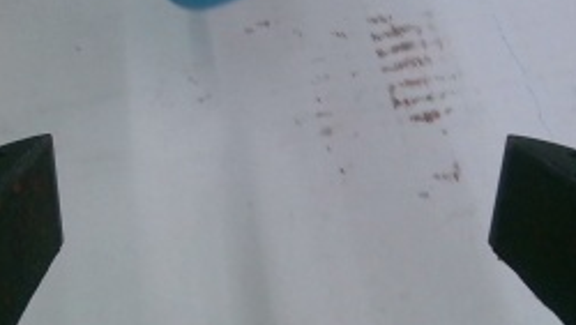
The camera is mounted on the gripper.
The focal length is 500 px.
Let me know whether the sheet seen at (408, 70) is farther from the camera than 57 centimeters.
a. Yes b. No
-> b
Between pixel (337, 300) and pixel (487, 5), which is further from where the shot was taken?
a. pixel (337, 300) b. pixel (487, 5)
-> b
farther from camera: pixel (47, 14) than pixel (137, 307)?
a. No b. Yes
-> b
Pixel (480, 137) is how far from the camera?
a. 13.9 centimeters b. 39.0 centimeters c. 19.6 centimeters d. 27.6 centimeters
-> d
